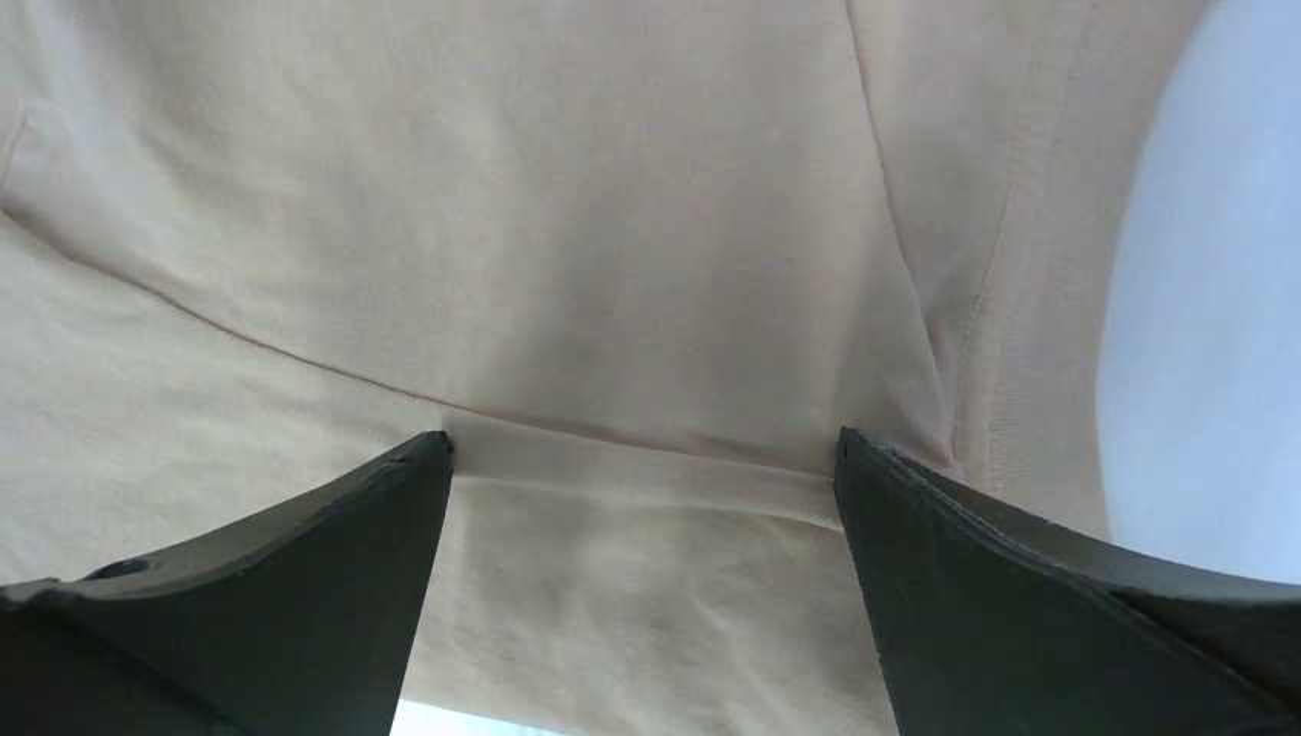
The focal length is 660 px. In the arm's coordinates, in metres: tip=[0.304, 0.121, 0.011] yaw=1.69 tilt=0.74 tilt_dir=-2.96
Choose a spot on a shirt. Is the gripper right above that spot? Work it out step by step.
Shirt: at (614, 276)
Spot straight below the gripper: (642, 446)
Gap right in the picture ≈ -0.007 m
Gap up in the picture ≈ 0.038 m
Picture right, in the arm's axes = (cos(yaw), sin(yaw)) = (cos(1.69), sin(1.69)) = (-0.119, 0.993)
Picture up, in the arm's axes = (-sin(yaw), cos(yaw)) = (-0.993, -0.119)
Move = gap right × picture right + gap up × picture up = -0.007 × (-0.119, 0.993) + 0.038 × (-0.993, -0.119) = (-0.037, -0.011) m
New position = tip + move = (0.304, 0.121) + (-0.037, -0.011) = (0.267, 0.110) m
Length of the move = √((-0.037)² + (-0.011)²) = 0.039 m
Lined up (within 0.02 m)? 0.039 ≥ 0.02, so no
